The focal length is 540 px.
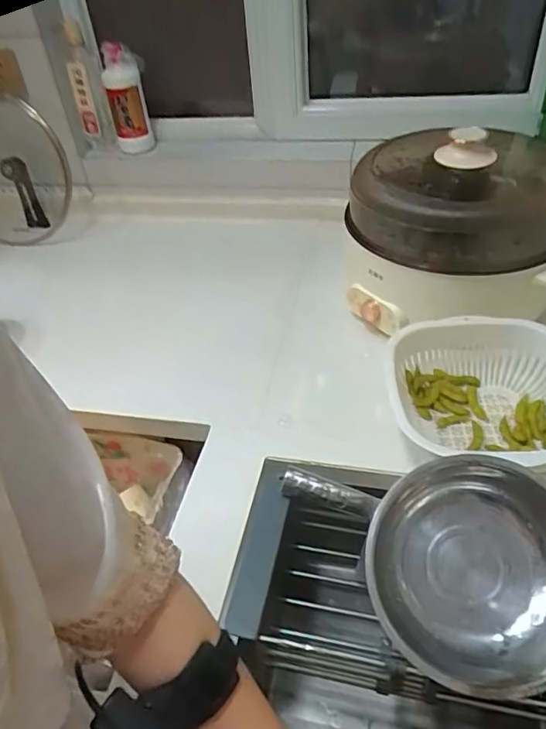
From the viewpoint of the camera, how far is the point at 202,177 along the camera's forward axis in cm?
107.3

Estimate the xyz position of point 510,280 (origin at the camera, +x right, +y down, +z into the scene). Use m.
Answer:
(0.327, -0.115, 0.738)

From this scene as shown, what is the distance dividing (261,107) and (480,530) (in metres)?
0.977

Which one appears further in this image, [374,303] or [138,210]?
[138,210]

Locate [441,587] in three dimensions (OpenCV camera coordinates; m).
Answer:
(0.188, 0.248, 0.597)

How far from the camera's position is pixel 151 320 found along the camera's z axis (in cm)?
121.5

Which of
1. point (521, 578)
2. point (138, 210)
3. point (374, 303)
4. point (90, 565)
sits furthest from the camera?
point (138, 210)

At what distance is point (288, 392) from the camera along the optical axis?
1084 mm

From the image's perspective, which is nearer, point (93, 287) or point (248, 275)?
point (248, 275)

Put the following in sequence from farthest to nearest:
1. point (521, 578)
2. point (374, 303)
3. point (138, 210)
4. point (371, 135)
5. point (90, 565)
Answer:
point (138, 210) → point (371, 135) → point (374, 303) → point (521, 578) → point (90, 565)

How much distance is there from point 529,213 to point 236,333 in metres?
0.625

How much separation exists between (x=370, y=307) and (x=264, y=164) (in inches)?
15.83

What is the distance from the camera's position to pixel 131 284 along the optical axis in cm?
120.2

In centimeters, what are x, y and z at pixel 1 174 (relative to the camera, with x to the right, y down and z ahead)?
(-54.1, -37.8, 106.9)

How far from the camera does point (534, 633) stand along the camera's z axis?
0.546 meters

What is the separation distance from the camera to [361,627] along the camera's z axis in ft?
1.994

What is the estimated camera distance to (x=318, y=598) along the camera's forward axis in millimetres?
642

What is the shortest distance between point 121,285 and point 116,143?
29.8cm

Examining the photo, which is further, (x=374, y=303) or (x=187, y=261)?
(x=187, y=261)

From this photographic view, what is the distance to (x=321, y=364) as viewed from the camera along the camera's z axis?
1016 mm

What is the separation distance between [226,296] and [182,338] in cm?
15.2

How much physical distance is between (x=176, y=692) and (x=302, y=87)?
1.034 metres

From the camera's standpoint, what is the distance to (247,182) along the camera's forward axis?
3.479ft
